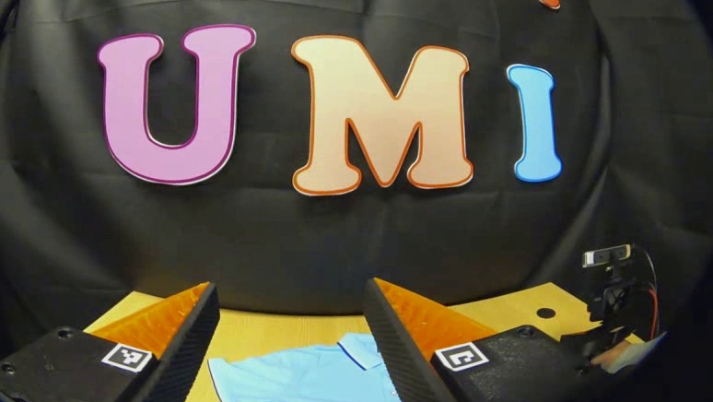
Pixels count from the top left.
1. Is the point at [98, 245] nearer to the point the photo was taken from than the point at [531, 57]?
yes
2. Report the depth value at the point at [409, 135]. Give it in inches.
19.0
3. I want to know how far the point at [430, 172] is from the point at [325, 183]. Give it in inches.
7.3
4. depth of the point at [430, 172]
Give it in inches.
20.0
